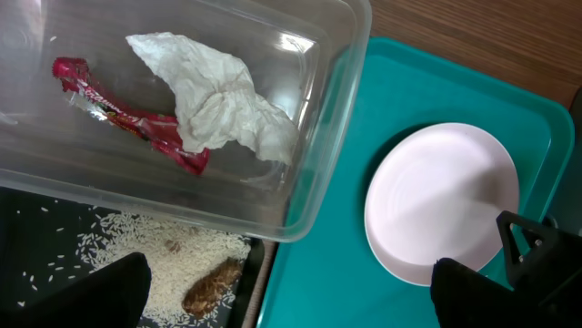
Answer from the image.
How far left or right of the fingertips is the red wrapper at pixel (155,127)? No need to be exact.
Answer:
12 centimeters to the left.
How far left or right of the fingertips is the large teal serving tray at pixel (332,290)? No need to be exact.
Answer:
5 centimeters to the right.
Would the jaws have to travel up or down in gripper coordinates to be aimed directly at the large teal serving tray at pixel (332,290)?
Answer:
Down.
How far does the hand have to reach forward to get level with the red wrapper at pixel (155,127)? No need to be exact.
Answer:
17 centimeters.
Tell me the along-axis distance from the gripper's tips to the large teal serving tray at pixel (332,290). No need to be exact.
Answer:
18 centimeters.
